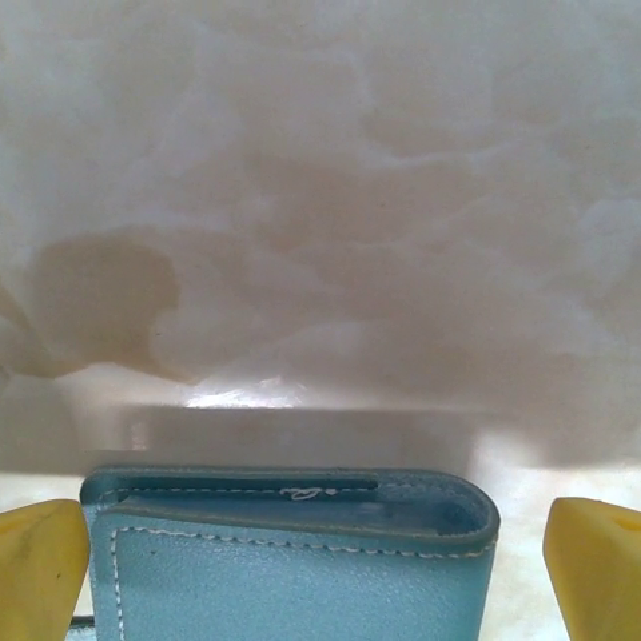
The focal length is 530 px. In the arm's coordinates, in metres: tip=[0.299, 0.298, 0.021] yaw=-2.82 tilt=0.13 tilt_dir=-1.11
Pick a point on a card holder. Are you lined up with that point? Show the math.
Card holder: at (208, 553)
Going straight down, the gripper lands at: (317, 524)
Offset right in the picture ≈ -0.019 m
Offset up in the picture ≈ -0.004 m
Picture right, in the arm's axes = (cos(yaw), sin(yaw)) = (cos(-2.82), sin(-2.82)) = (-0.949, -0.316)
Picture up, in the arm's axes = (-sin(yaw), cos(yaw)) = (0.316, -0.949)
Move = offset right × picture right + offset up × picture up = -0.019 × (-0.949, -0.316) + (-0.004) × (0.316, -0.949) = (0.017, 0.010) m
Target = tip + move = (0.299, 0.298) + (0.017, 0.010) = (0.316, 0.308) m
Distance to move = √(0.017² + 0.010²) = 0.01972 m
Lined up (within 0.02 m)? 0.01972 < 0.02, so yes
